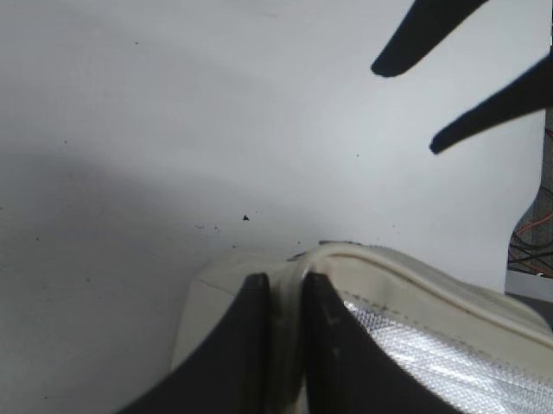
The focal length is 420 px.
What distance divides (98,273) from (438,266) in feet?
0.724

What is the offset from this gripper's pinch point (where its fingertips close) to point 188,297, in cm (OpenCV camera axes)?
(-5.3, 2.5, 12.6)

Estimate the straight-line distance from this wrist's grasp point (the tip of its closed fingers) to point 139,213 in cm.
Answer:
15.8

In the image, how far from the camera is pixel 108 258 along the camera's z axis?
0.243m

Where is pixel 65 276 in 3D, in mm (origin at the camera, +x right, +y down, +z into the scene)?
(-116, 46, 236)

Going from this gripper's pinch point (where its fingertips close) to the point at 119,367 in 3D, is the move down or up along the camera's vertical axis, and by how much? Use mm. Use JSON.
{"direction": "down", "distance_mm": 61}

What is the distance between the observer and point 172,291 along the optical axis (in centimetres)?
24.9

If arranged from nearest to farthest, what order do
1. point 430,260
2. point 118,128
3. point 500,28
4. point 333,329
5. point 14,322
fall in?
point 333,329
point 14,322
point 118,128
point 430,260
point 500,28

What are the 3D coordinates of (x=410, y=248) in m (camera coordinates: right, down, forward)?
(0.093, 0.039, 0.295)

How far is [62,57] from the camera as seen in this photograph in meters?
0.256

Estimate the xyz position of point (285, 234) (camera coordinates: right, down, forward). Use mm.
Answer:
(6, 27, 273)

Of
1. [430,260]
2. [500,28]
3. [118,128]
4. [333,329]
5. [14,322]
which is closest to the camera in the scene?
[333,329]

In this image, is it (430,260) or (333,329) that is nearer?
(333,329)

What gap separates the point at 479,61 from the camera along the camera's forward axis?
33.7 cm

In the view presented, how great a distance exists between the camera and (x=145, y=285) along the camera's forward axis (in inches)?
9.68

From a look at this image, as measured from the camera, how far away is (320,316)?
0.093 m

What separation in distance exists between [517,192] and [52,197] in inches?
12.66

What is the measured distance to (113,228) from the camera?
0.247 meters

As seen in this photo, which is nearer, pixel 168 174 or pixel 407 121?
pixel 168 174

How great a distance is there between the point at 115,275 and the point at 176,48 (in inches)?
5.76

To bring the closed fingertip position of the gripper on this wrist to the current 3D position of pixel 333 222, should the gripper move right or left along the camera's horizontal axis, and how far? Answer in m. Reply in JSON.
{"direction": "right", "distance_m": 0.036}

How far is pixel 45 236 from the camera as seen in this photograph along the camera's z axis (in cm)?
23.7

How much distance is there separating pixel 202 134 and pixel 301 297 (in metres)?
0.184

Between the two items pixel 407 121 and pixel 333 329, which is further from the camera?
pixel 407 121

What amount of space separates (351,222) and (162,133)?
0.445ft

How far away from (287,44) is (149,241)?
0.533 feet

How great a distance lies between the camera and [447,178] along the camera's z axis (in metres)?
0.312
